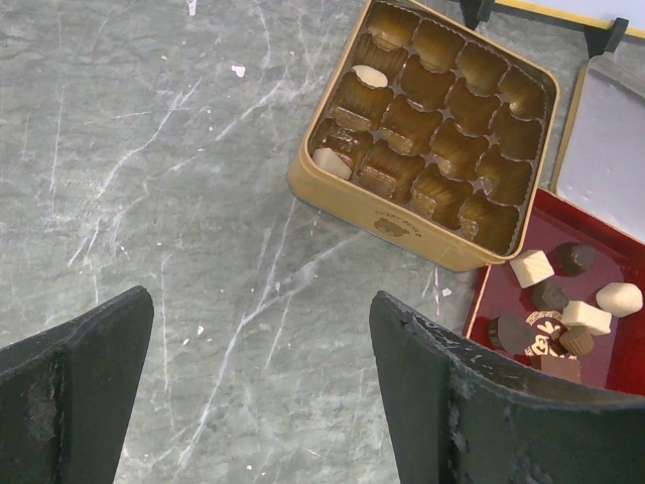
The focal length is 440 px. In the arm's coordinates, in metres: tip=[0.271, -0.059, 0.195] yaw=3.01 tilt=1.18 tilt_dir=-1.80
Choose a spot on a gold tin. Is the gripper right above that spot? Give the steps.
Gold tin: at (375, 207)
Where the gripper would land: (209, 334)
Offset right in the image ≈ 0.113 m
Offset up in the image ≈ 0.093 m
Image right, in the arm's axes = (cos(yaw), sin(yaw)) = (cos(3.01), sin(3.01)) = (-0.991, 0.131)
Image up, in the arm's axes = (-sin(yaw), cos(yaw)) = (-0.131, -0.991)
Move = offset right · image right + offset up · image up = 0.113 · (-0.991, 0.131) + 0.093 · (-0.131, -0.991) = (-0.124, -0.077) m
Target = tip + move = (0.271, -0.059) + (-0.124, -0.077) = (0.147, -0.136) m
Length of the move = √((-0.124)² + (-0.077)²) = 0.146 m
Lined up (within 0.02 m)? 0.146 ≥ 0.02, so no
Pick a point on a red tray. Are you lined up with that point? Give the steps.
Red tray: at (632, 358)
Where the gripper would land: (209, 334)
Offset right in the image ≈ 0.365 m
Offset up in the image ≈ -0.012 m
Image right, in the arm's axes = (cos(yaw), sin(yaw)) = (cos(3.01), sin(3.01)) = (-0.991, 0.131)
Image up, in the arm's axes = (-sin(yaw), cos(yaw)) = (-0.131, -0.991)
Move = offset right · image right + offset up · image up = 0.365 · (-0.991, 0.131) + (-0.012) · (-0.131, -0.991) = (-0.360, 0.060) m
Target = tip + move = (0.271, -0.059) + (-0.360, 0.060) = (-0.089, 0.001) m
Length of the move = √((-0.360)² + 0.060²) = 0.365 m
Lined up (within 0.02 m)? 0.365 ≥ 0.02, so no
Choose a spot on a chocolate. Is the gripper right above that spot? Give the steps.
Chocolate: at (589, 317)
Where the gripper would land: (209, 334)
Offset right in the image ≈ 0.316 m
Offset up in the image ≈ 0.021 m
Image right, in the arm's axes = (cos(yaw), sin(yaw)) = (cos(3.01), sin(3.01)) = (-0.991, 0.131)
Image up, in the arm's axes = (-sin(yaw), cos(yaw)) = (-0.131, -0.991)
Move = offset right · image right + offset up · image up = 0.316 · (-0.991, 0.131) + 0.021 · (-0.131, -0.991) = (-0.316, 0.021) m
Target = tip + move = (0.271, -0.059) + (-0.316, 0.021) = (-0.045, -0.038) m
Length of the move = √((-0.316)² + 0.021²) = 0.317 m
Lined up (within 0.02 m)? 0.317 ≥ 0.02, so no
